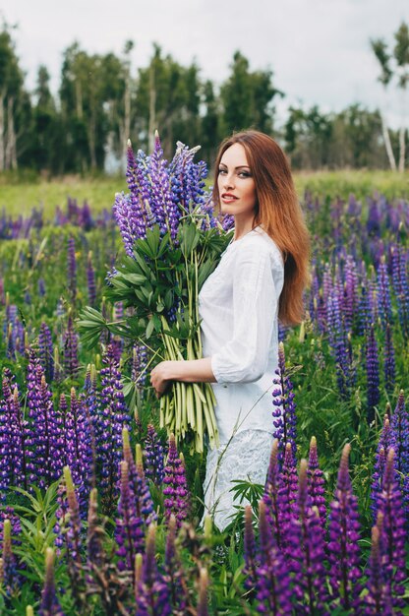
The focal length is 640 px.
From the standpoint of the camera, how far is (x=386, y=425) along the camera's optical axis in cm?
277

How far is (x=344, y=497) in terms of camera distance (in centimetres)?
196

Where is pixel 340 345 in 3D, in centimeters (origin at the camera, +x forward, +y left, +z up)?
(438, -92, -26)

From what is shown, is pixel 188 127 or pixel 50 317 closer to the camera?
pixel 50 317

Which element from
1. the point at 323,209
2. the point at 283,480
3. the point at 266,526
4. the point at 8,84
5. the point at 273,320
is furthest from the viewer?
the point at 8,84

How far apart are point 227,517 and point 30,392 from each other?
1096 mm

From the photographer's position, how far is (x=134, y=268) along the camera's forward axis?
3039 mm

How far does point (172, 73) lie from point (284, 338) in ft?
154

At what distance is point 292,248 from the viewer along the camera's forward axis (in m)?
3.07

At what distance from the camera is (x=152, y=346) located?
340cm

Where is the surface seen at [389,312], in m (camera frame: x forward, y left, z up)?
(5.44, -1.56, -0.04)

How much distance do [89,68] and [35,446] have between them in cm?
4966

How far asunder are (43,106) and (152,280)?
175ft

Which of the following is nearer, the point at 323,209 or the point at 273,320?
the point at 273,320

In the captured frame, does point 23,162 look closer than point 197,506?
No

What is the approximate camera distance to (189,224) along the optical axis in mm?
3139

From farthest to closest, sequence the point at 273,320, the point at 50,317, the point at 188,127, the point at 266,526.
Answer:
the point at 188,127, the point at 50,317, the point at 273,320, the point at 266,526

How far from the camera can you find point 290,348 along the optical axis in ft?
15.9

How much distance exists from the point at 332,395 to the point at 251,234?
176cm

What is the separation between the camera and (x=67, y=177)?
3017 centimetres

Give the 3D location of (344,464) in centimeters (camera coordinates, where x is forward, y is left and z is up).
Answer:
(188, -41, -46)

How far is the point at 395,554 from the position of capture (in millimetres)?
2021

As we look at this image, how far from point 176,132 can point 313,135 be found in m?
15.1
